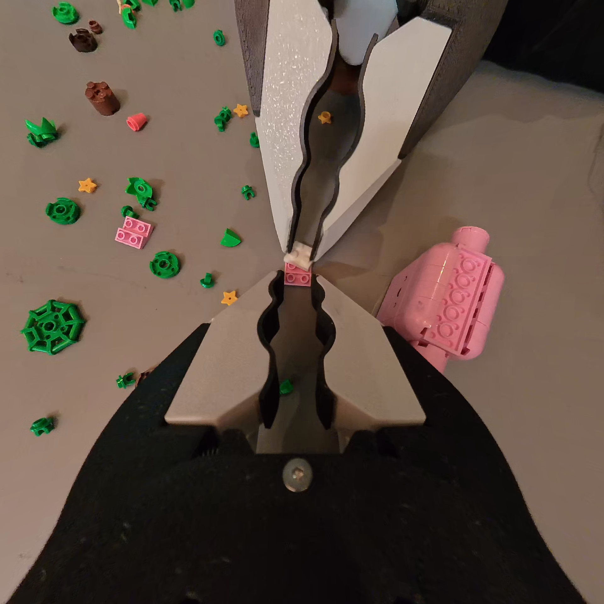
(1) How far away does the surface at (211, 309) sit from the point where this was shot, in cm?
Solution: 14.8
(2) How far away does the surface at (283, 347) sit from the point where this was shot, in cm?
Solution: 14.6
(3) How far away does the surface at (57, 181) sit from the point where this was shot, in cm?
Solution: 16.0
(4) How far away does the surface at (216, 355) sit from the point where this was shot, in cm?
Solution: 8.2
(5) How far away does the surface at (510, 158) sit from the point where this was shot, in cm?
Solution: 18.4
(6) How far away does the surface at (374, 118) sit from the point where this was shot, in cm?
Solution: 10.4
